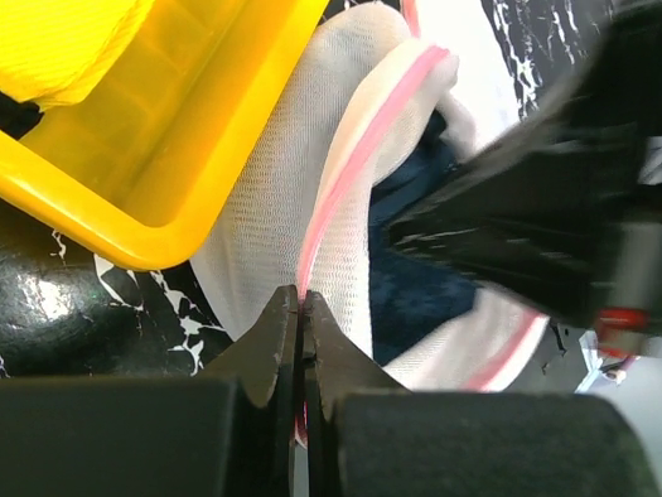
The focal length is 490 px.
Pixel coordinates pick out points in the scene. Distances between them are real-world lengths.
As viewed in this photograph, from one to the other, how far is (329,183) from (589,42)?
485 millimetres

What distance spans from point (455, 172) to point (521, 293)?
48mm

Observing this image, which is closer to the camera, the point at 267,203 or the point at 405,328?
the point at 267,203

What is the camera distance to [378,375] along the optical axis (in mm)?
85

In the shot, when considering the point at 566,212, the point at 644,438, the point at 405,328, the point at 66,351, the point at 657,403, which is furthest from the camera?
the point at 657,403

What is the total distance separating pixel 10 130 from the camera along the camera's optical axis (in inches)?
5.48

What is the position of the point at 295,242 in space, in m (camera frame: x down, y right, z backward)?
(-0.002, -0.012, -0.172)

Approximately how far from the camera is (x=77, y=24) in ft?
0.453

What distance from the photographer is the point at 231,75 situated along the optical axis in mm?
183

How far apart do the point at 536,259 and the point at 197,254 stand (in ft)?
0.403

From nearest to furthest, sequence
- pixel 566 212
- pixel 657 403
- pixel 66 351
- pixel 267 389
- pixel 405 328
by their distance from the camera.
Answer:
pixel 267 389 → pixel 566 212 → pixel 66 351 → pixel 405 328 → pixel 657 403

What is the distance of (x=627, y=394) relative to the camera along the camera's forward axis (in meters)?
0.476

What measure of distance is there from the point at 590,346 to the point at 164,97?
0.400 metres

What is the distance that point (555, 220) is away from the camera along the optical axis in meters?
0.147

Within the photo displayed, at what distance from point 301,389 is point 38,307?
12.2 cm

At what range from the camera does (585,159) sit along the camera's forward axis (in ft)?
0.438

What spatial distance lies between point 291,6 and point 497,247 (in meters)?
0.113

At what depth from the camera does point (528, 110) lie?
1.342ft

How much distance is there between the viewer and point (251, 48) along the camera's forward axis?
0.600 feet

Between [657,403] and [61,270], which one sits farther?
[657,403]

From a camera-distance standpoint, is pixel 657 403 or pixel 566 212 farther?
pixel 657 403

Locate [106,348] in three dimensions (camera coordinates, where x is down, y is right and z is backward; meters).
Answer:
(0.038, -0.085, -0.181)

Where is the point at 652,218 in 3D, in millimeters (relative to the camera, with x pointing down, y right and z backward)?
(-7, 80, -125)
